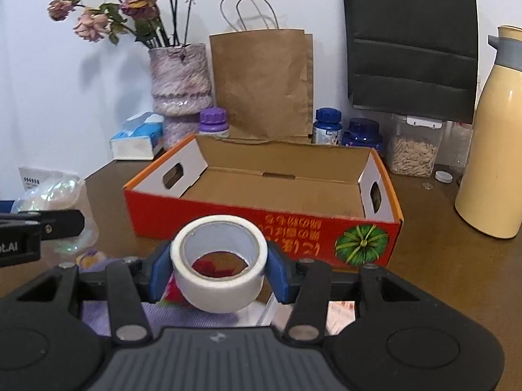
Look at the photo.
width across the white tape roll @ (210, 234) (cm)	3.9
